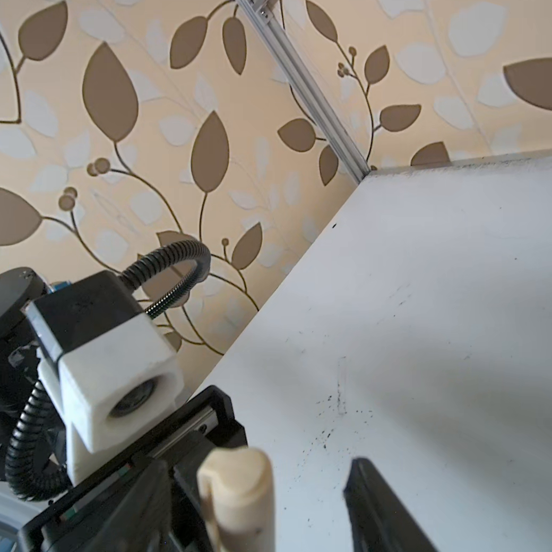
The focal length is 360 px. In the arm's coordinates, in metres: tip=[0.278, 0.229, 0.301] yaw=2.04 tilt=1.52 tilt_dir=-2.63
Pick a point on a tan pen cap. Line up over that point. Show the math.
Tan pen cap: pixel (239, 497)
Going straight down, the gripper lands: below the picture
Offset right in the picture ~ 0.009 m
Offset up in the picture ~ -0.013 m (as if seen from straight overhead; perspective puts the point's pixel above the landing spot)
Picture right, in the arm's axes = (cos(yaw), sin(yaw)) = (cos(2.04), sin(2.04)) = (-0.452, 0.892)
Picture up, in the arm's axes = (-sin(yaw), cos(yaw)) = (-0.892, -0.452)
Move = offset right * picture right + offset up * picture up = 0.009 * (-0.452, 0.892) + (-0.013) * (-0.892, -0.452) = (0.008, 0.014) m
Target = tip + move = (0.278, 0.229) + (0.008, 0.014) = (0.286, 0.243) m
Distance to move = sqrt(0.008**2 + 0.014**2) = 0.016 m
Already lined up (within 0.02 m)? 0.016 < 0.02, so yes
